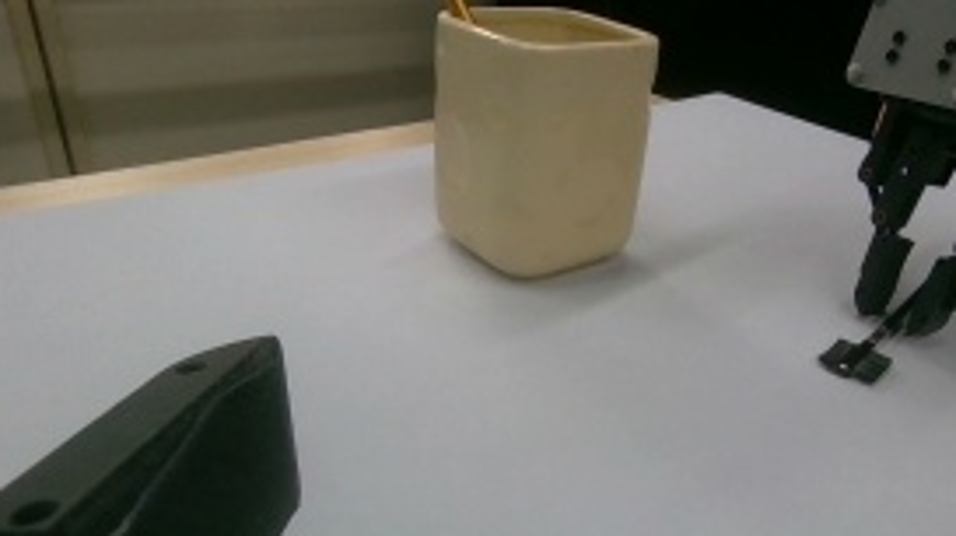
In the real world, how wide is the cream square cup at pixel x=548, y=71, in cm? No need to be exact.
10 cm.
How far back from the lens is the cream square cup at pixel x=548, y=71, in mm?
308 mm.
